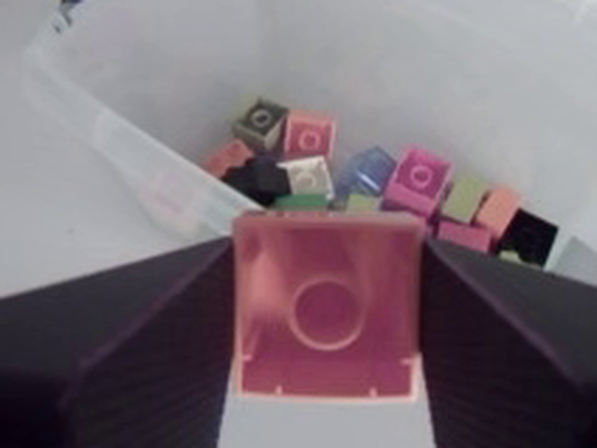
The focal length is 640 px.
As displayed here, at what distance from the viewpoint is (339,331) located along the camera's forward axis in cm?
10.6

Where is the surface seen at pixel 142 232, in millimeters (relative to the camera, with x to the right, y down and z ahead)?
(-105, 8, 426)

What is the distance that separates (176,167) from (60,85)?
0.071 meters

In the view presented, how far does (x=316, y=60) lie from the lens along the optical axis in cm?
40.9

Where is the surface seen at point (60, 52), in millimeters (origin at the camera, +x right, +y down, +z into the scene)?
(-116, -78, 286)

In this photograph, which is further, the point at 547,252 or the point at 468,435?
the point at 547,252

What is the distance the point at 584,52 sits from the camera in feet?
0.951

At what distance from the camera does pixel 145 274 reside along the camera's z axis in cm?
8.2

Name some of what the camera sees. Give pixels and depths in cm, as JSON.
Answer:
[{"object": "orange-pink brick", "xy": [328, 316], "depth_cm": 10.6}]

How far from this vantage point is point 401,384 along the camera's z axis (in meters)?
0.107

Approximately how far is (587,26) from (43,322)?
0.293 m

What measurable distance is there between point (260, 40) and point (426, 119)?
123 mm

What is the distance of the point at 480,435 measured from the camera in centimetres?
7.3

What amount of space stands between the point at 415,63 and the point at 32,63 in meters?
0.217

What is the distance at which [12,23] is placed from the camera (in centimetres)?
53.0

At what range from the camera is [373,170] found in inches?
15.85

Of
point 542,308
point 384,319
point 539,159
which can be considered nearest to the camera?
point 542,308

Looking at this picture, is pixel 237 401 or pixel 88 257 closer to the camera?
pixel 237 401
